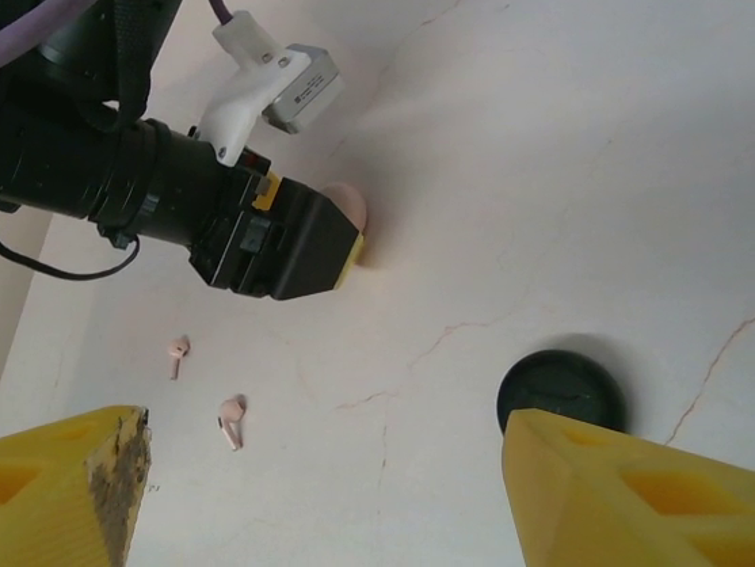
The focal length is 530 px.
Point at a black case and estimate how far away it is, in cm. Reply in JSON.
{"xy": [561, 391], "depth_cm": 20.6}
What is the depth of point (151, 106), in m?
0.671
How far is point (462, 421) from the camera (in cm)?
25.1
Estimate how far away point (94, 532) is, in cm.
7.4
